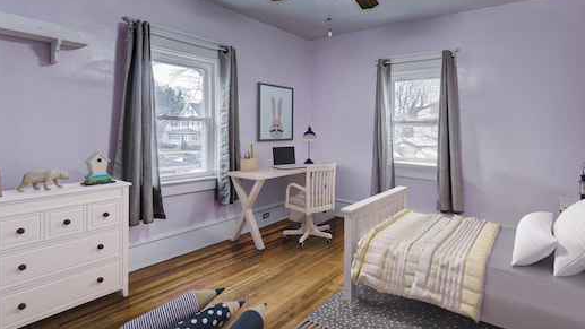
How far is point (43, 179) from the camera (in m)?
2.158
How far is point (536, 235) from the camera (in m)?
1.848
